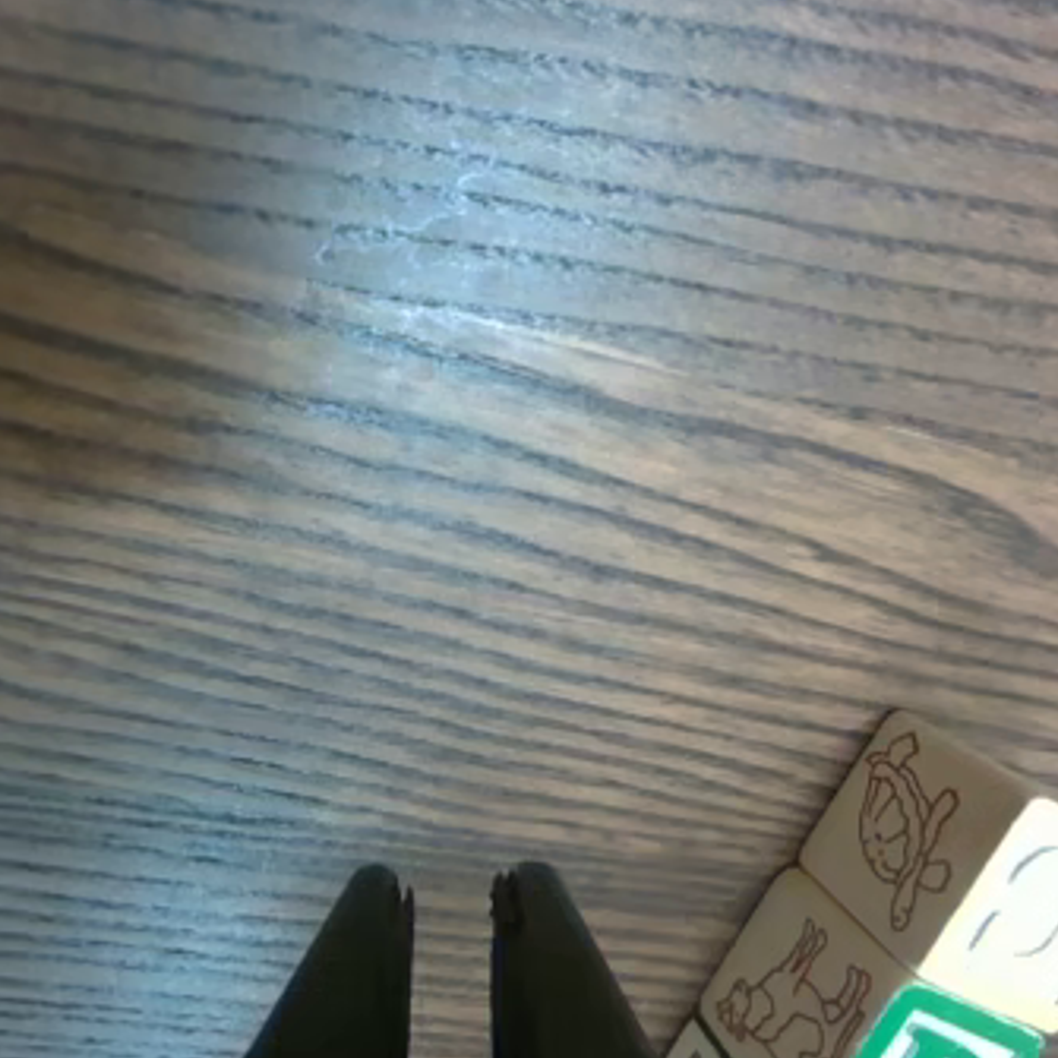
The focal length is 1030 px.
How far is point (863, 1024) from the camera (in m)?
0.133
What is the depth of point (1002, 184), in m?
0.144
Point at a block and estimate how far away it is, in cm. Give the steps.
Location: (996, 889)
Edge pixels: (917, 975), (1032, 785)
Size in pixels = sqrt((1032 - 917)^2 + (975 - 785)^2) = 222 px
True size ≈ 2.9 cm
Distance from the camera = focal length * true size / size in pixels = 1030 * 2.9 / 222 = 13.5 cm
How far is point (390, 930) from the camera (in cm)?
7.9
